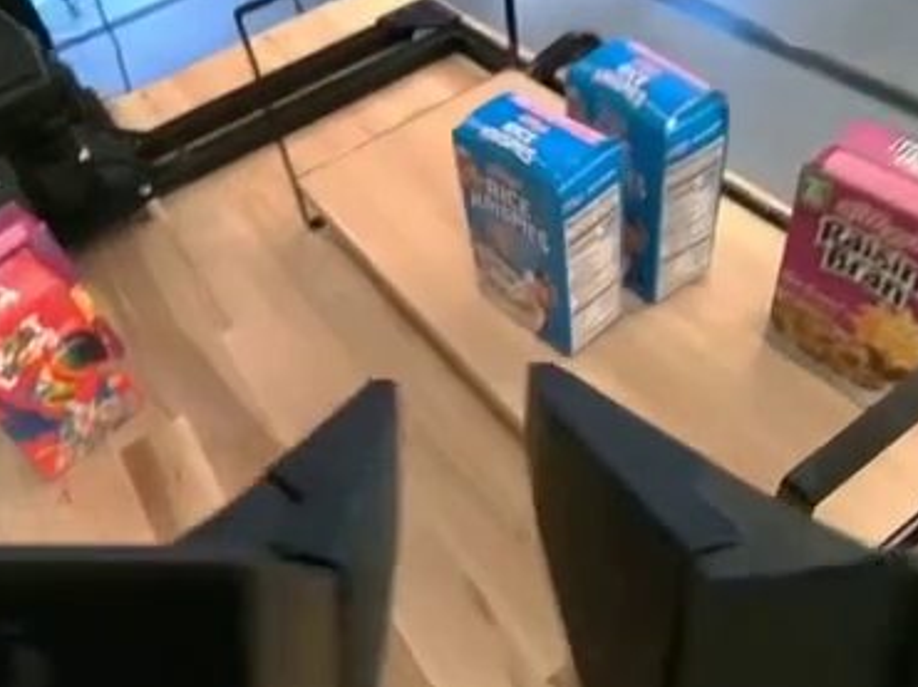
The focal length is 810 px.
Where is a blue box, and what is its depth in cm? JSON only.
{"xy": [539, 167], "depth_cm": 36.0}
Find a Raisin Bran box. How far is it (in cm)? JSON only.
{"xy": [909, 221], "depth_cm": 30.5}
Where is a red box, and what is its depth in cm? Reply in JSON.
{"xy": [16, 331], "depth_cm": 43.9}
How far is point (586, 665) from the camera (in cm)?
8.1
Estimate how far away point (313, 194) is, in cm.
57.5
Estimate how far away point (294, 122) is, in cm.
72.1
